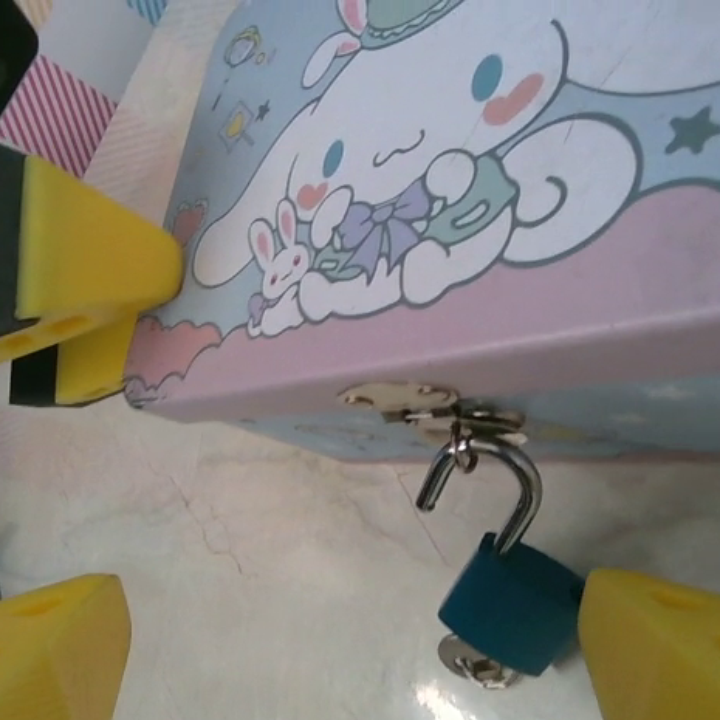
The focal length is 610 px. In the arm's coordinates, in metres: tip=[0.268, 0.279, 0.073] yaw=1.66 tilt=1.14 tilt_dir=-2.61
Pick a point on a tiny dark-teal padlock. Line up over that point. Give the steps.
Tiny dark-teal padlock: at (511, 598)
Spot straight below the gripper: (487, 624)
Offset right in the picture ≈ 0.006 m
Offset up in the picture ≈ 0.003 m
Picture right, in the arm's axes = (cos(yaw), sin(yaw)) = (cos(1.66), sin(1.66)) = (-0.089, 0.996)
Picture up, in the arm's axes = (-sin(yaw), cos(yaw)) = (-0.996, -0.089)
Move = offset right × picture right + offset up × picture up = 0.006 × (-0.089, 0.996) + 0.003 × (-0.996, -0.089) = (-0.004, 0.006) m
Goal = tip + move = (0.268, 0.279) + (-0.004, 0.006) = (0.264, 0.285) m
Distance to move = √((-0.004)² + 0.006²) = 0.007 m
Lined up before moving (within 0.02 m)? 0.007 < 0.02, so yes
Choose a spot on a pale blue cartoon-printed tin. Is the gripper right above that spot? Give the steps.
Pale blue cartoon-printed tin: at (596, 186)
Spot straight below the gripper: (487, 624)
Offset right in the picture ≈ 0.053 m
Offset up in the picture ≈ 0.039 m
Picture right, in the arm's axes = (cos(yaw), sin(yaw)) = (cos(1.66), sin(1.66)) = (-0.089, 0.996)
Picture up, in the arm's axes = (-sin(yaw), cos(yaw)) = (-0.996, -0.089)
Move = offset right × picture right + offset up × picture up = 0.053 × (-0.089, 0.996) + 0.039 × (-0.996, -0.089) = (-0.044, 0.049) m
Goal = tip + move = (0.268, 0.279) + (-0.044, 0.049) = (0.224, 0.328) m
Distance to move = √((-0.044)² + 0.049²) = 0.066 m
Lined up (within 0.02 m)? 0.066 ≥ 0.02, so no
